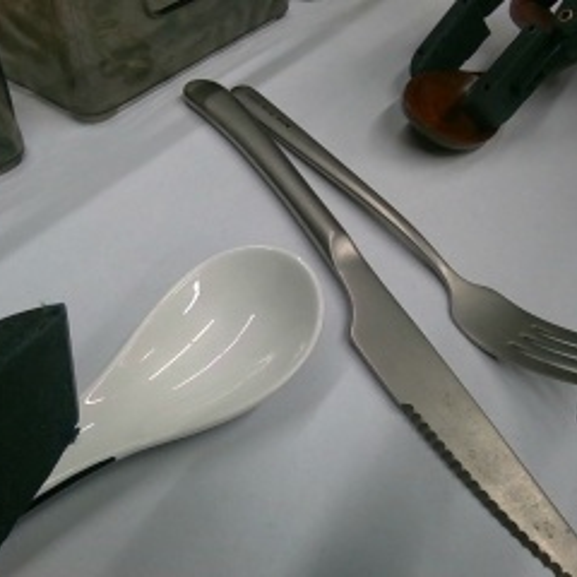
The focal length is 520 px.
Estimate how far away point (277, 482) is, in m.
0.13
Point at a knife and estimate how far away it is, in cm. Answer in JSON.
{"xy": [429, 390], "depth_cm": 14.5}
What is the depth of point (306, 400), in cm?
14.2
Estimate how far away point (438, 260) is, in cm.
17.6
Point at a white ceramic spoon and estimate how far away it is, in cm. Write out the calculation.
Location: (219, 344)
Opposite edges: (101, 462), (301, 262)
Apparent size = sqrt((301 - 101)^2 + (462 - 262)^2) = 283 px
Actual size: about 7.0 cm
Depth = focal length * actual size / apparent size = 520 * 7.0 / 283 = 12.9 cm
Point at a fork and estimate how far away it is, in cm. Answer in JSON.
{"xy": [513, 335], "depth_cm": 16.0}
